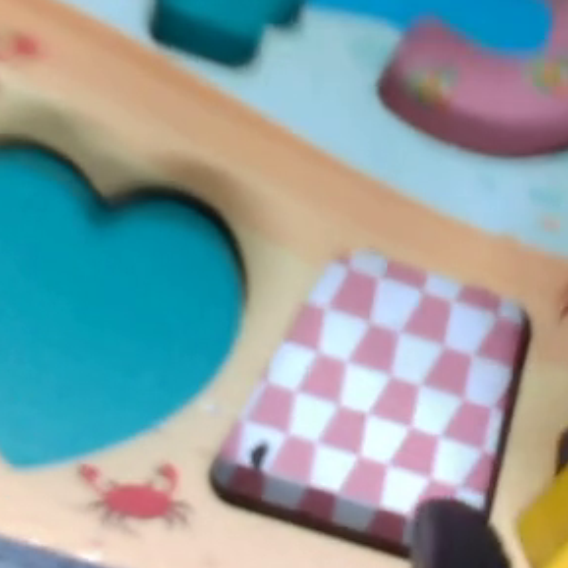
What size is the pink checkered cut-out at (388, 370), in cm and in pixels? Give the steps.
Physical span ≈ 3.5 cm
Opposite edges: (336, 531), (421, 271)
Span in the image = √((421 - 336)² + (531 - 271)²) = 274 px
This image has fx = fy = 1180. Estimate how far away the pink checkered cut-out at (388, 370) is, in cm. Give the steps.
Distance = focal length × physical span / span in the image = 1180 × 3.5 / 274 = 15.1 cm
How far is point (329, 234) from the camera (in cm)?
13.2
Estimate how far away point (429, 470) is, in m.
0.144
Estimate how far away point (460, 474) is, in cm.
14.5
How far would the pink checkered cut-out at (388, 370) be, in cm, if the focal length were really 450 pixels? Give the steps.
Distance = focal length × physical span / span in the image = 450 × 3.5 / 274 = 5.7 cm
